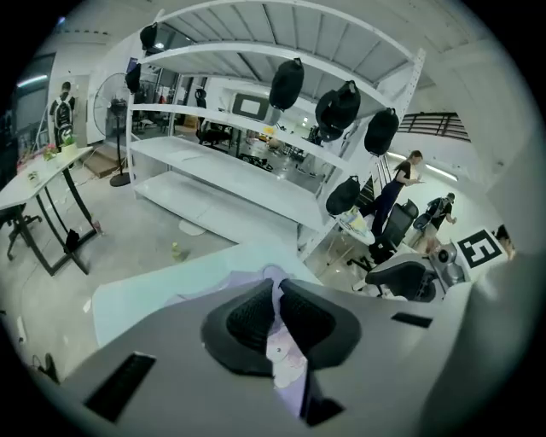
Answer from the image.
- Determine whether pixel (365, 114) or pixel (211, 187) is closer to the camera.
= pixel (365, 114)
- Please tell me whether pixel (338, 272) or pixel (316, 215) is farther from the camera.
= pixel (338, 272)
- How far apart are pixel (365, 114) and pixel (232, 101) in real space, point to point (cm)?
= 92
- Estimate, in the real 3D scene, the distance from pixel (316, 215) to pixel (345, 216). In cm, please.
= 24
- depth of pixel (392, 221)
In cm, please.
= 121
